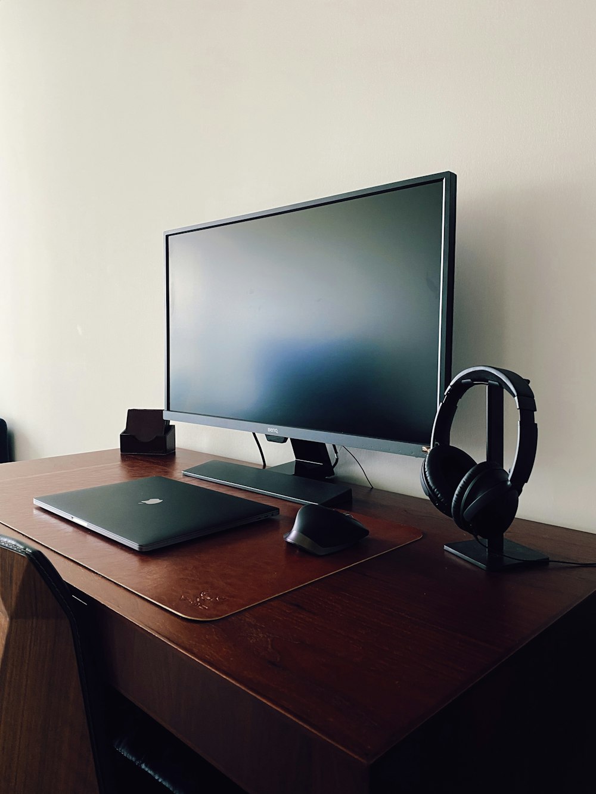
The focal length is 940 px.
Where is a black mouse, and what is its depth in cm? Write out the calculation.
Pixel: (324, 531)
Edges: (283, 535), (368, 531)
Apparent size = sqrt((368 - 283)^2 + (535 - 531)^2) = 85 px
Physical size ≈ 11.1 cm
Depth = focal length * physical size / apparent size = 940 * 11.1 / 85 = 122.8 cm
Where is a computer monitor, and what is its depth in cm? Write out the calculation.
Pixel: (316, 321)
Edges: (166, 400), (452, 250)
Apparent size = sqrt((452 - 166)^2 + (400 - 250)^2) = 323 px
Physical size ≈ 51.4 cm
Depth = focal length * physical size / apparent size = 940 * 51.4 / 323 = 149.6 cm
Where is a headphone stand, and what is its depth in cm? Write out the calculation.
Pixel: (497, 554)
Edges: (444, 548), (548, 559)
Apparent size = sqrt((548 - 444)^2 + (559 - 548)^2) = 105 px
Physical size ≈ 13.2 cm
Depth = focal length * physical size / apparent size = 940 * 13.2 / 105 = 118.2 cm
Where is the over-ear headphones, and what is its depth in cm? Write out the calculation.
Pixel: (487, 478)
Edges: (468, 531), (495, 369)
Apparent size = sqrt((495 - 468)^2 + (531 - 369)^2) = 164 px
Physical size ≈ 19.8 cm
Depth = focal length * physical size / apparent size = 940 * 19.8 / 164 = 113.5 cm
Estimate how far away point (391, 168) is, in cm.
158.8
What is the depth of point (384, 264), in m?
1.394
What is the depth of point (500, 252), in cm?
142.6
